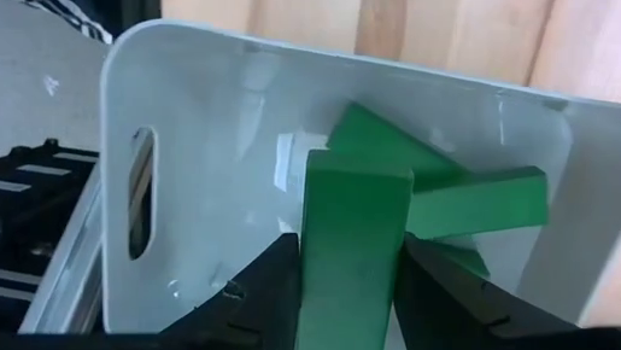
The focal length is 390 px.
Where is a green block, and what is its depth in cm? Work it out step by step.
Location: (487, 202)
Opposite edges: (473, 174), (480, 232)
Span in pixels = sqrt((480 - 473)^2 + (232 - 174)^2) = 58 px
Actual span: about 2.6 cm
Depth = focal length * actual span / span in pixels = 390 * 2.6 / 58 = 17.5 cm
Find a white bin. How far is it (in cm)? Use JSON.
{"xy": [238, 98], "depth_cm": 19.7}
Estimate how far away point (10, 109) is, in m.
1.169
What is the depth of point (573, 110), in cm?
17.4
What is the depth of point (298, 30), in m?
0.187
